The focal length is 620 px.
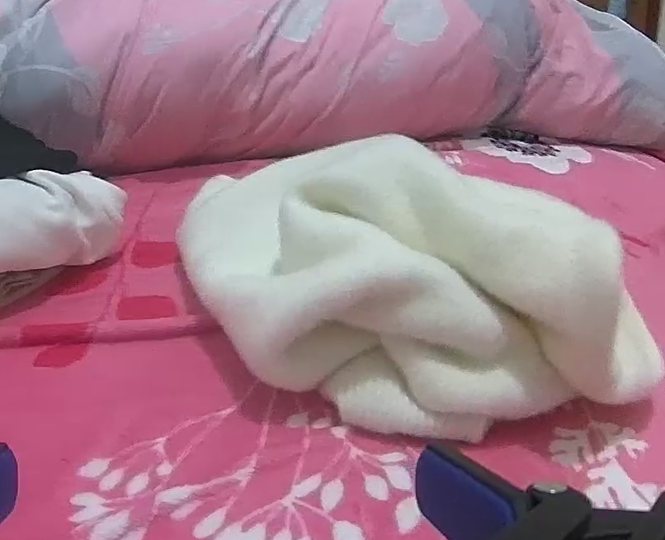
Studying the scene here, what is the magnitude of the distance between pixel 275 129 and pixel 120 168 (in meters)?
0.176

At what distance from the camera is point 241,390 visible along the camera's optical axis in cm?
35.8

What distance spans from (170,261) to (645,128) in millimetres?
824

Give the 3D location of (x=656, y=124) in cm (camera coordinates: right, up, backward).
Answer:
(55.7, 24.6, -91.7)

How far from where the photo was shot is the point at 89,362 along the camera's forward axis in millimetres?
366

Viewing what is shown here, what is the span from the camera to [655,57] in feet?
2.997

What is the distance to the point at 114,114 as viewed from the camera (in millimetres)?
581

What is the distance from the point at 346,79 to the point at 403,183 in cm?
34.9

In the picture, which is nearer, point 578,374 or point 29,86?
point 578,374

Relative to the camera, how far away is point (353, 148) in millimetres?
405

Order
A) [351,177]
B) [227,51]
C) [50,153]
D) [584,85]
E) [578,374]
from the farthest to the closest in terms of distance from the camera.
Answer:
[584,85] > [227,51] > [50,153] > [351,177] > [578,374]

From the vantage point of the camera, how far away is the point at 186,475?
28.7 centimetres

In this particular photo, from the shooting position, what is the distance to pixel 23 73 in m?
0.527

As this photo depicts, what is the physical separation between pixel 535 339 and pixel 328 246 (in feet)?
0.409

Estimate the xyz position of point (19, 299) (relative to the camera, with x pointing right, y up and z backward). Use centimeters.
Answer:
(-23.5, -2.1, -42.1)

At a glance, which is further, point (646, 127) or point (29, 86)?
point (646, 127)

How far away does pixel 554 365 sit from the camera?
1.043 feet

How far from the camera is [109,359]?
37.1 centimetres

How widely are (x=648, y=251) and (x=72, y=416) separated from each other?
0.578 m

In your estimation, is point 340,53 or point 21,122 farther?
point 340,53

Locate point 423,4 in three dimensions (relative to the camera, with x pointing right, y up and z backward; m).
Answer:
(0.126, 0.332, -0.722)

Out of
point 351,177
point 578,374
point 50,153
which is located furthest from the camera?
point 50,153

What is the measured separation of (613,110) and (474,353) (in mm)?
741
